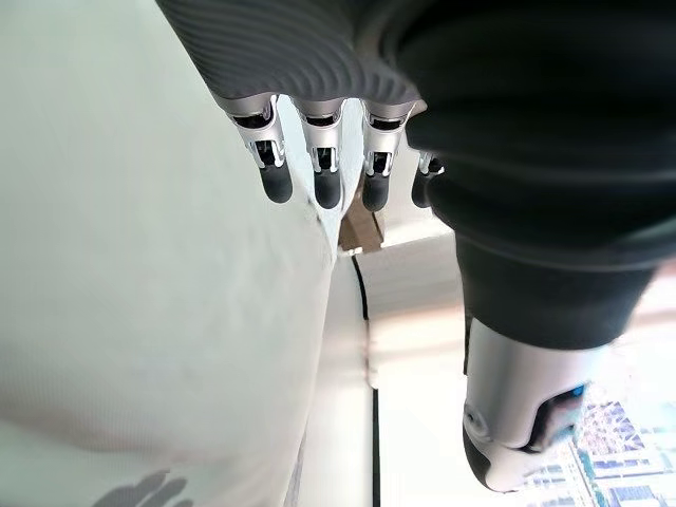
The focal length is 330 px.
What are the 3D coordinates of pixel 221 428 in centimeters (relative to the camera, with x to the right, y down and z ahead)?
(-13.3, 16.3, 33.9)

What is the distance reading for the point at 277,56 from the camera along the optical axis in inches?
2.91

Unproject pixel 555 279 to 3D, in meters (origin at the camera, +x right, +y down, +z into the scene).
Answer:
(0.032, 0.001, 0.051)

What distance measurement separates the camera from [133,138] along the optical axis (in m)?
0.280

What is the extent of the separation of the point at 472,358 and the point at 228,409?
0.345 meters

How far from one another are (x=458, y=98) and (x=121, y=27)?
0.359 meters

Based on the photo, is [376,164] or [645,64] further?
[376,164]

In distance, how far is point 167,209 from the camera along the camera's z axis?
0.999 feet

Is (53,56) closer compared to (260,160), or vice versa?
(260,160)

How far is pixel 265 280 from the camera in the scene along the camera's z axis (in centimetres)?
42.9

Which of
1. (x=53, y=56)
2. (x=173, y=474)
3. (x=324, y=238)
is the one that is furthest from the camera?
(x=324, y=238)

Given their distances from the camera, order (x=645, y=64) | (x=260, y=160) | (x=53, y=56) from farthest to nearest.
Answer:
(x=53, y=56), (x=260, y=160), (x=645, y=64)

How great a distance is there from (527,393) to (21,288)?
281 mm

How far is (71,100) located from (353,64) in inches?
10.82

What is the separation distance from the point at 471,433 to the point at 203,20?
108 millimetres

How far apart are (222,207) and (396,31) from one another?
0.349 meters

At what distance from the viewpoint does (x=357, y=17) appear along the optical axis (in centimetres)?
5.7

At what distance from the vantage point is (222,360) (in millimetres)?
347

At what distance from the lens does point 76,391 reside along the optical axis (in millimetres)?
229

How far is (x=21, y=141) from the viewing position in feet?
0.677

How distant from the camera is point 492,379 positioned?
0.065 m

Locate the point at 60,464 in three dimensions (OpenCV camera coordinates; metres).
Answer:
(-0.202, 0.135, 0.224)

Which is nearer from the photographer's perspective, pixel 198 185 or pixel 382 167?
pixel 382 167
